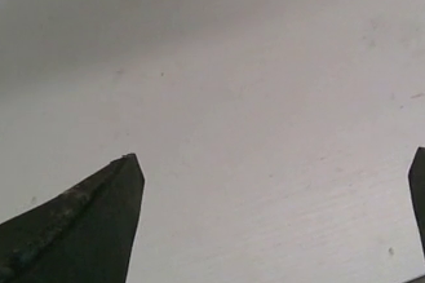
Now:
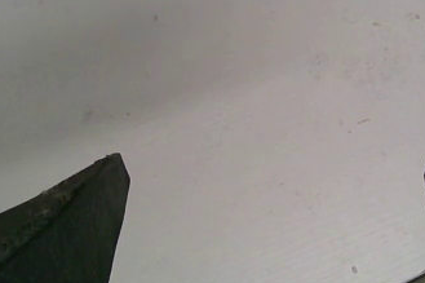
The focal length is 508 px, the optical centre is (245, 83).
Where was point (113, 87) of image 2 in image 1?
[146, 43]
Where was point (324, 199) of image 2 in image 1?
[367, 177]
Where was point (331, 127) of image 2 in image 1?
[381, 100]
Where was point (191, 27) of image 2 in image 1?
out of view
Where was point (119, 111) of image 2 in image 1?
[153, 71]
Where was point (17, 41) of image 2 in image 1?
out of view
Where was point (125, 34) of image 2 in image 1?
out of view
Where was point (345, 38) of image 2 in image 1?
[407, 1]
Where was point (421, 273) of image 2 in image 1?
out of view
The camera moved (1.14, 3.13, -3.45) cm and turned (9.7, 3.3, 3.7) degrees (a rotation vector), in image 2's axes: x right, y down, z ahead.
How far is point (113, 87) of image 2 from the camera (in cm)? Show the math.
Same point in image 1: (146, 43)
Lens distortion: small
Corrected for the turn = (146, 43) rotated by (-9.7, -3.3, -3.7) degrees = (115, 137)
Disparity in y = 137 - 87 = 50 px
Pixels from centre = 137 - 83 = 54 px
Depth = (focal length × move down - pixels from centre × move ahead) / disparity = (508 × 3.13 - 54 × (-3.45)) / 50 = (1590.04 - (-186.3)) / 50 = 1776.34 / 50 = 35.5 cm
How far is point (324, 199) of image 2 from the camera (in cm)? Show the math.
Same point in image 1: (367, 177)
Lens distortion: small
Corrected for the turn = (367, 177) rotated by (-9.7, -3.3, -3.7) degrees = (350, 260)
Disparity in y = 260 - 199 = 61 px
Pixels from centre = 260 - 83 = 177 px
Depth = (focal length × move down - pixels from centre × move ahead) / disparity = (508 × 3.13 - 177 × (-3.45)) / 61 = (1590.04 - (-610.65)) / 61 = 2200.69 / 61 = 36.1 cm
